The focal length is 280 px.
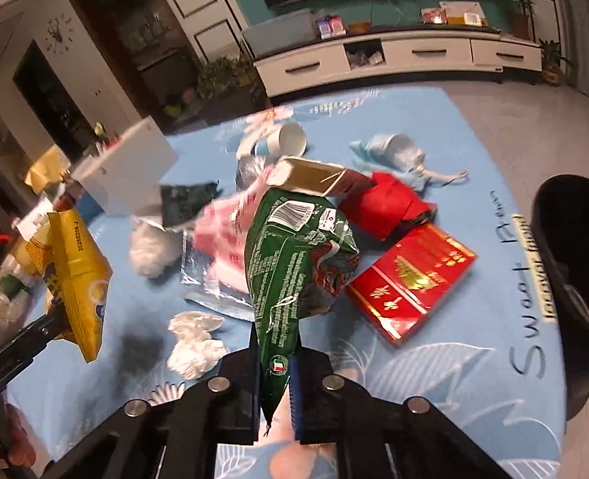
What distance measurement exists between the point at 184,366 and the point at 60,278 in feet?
0.378

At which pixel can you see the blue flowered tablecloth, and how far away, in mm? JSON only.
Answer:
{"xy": [460, 157], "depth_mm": 274}

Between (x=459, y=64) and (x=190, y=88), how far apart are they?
318.6 centimetres

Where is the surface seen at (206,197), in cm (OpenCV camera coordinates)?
(-11.4, -5.6, 34.6)

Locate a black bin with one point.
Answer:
[585, 264]

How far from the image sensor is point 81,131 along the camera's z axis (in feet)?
9.639

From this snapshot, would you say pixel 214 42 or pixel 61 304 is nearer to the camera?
pixel 61 304

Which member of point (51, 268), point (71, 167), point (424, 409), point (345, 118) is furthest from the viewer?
point (71, 167)

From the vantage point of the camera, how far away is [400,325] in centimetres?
15.9

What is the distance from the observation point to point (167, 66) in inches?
107.97

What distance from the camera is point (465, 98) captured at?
1.207 meters

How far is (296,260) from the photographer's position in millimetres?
102

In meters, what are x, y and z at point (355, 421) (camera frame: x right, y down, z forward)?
(0.017, 0.047, 0.060)

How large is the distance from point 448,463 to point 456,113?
443 mm

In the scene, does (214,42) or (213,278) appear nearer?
(213,278)

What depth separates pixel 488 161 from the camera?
0.255 meters

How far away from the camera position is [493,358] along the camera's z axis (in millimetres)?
137

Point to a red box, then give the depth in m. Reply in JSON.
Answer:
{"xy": [410, 282], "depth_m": 0.176}

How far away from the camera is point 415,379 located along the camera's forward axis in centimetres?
15.0

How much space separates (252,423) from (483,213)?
254 mm
